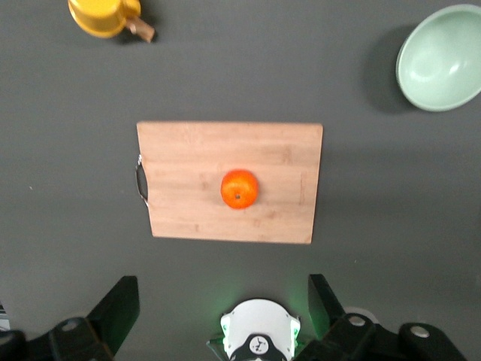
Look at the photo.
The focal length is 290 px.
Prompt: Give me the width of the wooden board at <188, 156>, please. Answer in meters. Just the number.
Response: 0.326

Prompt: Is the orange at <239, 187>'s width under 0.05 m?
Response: No

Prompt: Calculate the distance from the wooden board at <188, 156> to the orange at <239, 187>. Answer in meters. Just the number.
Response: 0.120

